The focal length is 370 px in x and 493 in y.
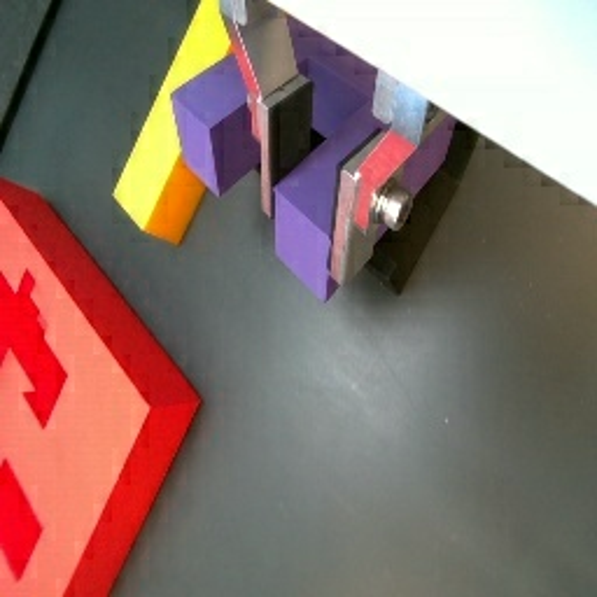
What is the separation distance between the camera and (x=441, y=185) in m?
0.203

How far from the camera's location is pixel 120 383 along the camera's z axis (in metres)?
0.216

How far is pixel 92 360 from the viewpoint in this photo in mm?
226

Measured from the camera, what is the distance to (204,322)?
26.2cm

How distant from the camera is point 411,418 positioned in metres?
0.205

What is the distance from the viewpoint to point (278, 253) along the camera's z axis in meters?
0.168

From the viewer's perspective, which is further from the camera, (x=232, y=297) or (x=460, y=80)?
(x=232, y=297)

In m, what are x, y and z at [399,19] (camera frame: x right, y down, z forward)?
(0.021, -0.041, 0.071)

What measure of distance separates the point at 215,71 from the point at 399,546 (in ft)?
0.715

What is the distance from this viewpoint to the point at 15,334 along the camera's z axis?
0.286 m

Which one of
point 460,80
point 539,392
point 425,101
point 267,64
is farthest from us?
point 539,392

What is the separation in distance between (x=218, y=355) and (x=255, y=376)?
3.1 cm

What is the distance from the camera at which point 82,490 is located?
0.219 m

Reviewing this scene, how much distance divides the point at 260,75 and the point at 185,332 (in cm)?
16.9

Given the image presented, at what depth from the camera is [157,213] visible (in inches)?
9.64

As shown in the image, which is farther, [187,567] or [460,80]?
[187,567]

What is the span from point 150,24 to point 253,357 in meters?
0.236

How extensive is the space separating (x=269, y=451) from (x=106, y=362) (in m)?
0.109

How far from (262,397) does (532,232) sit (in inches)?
6.76

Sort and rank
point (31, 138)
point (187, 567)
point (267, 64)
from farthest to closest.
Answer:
1. point (31, 138)
2. point (187, 567)
3. point (267, 64)

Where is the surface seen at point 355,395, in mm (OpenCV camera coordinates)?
(38, 42, 218)

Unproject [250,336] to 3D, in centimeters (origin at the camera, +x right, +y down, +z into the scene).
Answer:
(-2.7, 1.8, 24.7)

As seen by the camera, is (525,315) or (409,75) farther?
(525,315)
